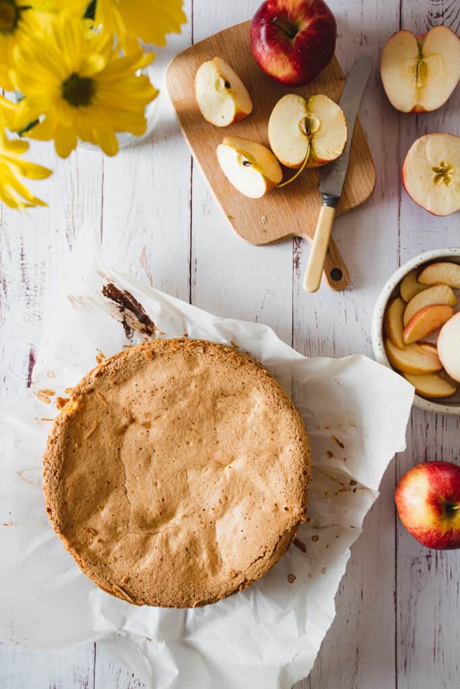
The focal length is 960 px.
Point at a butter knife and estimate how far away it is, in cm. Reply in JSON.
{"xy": [337, 173], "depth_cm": 86.6}
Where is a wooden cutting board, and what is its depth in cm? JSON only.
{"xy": [254, 126], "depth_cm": 87.6}
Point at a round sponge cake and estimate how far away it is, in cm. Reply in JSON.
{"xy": [176, 474], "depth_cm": 82.2}
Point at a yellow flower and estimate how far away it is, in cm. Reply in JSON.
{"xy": [79, 86], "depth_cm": 60.5}
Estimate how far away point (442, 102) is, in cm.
86.9
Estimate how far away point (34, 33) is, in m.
0.586
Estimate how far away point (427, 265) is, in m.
0.869
